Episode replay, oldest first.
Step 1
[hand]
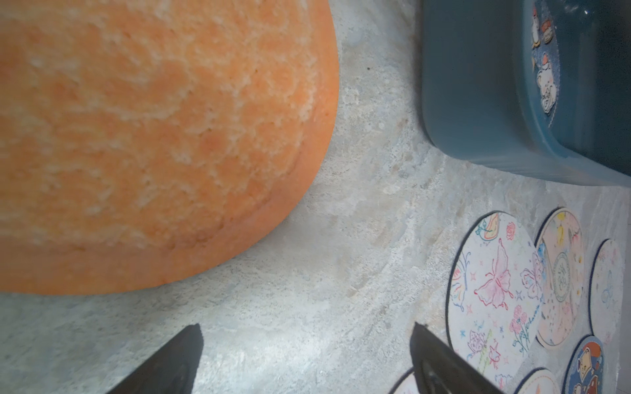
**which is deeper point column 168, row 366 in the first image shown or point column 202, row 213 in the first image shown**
It would be point column 202, row 213 in the first image shown.

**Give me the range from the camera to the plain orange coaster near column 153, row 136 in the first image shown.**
Roughly 92mm.

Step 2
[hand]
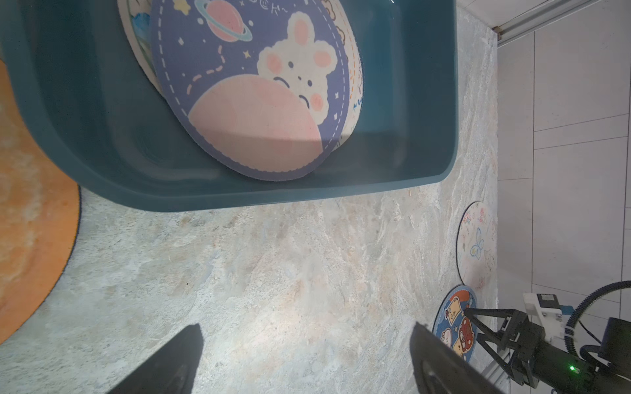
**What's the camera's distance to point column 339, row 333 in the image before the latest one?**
It's roughly 145mm from the lens.

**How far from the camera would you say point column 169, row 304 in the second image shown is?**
About 173mm.

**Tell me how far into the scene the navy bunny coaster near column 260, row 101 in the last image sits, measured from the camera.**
It's about 190mm away.

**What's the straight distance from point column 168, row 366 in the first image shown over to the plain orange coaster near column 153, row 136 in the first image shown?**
Approximately 81mm.

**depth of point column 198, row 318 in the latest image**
Looks like 184mm.

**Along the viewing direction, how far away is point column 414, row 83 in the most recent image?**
Estimated at 287mm.

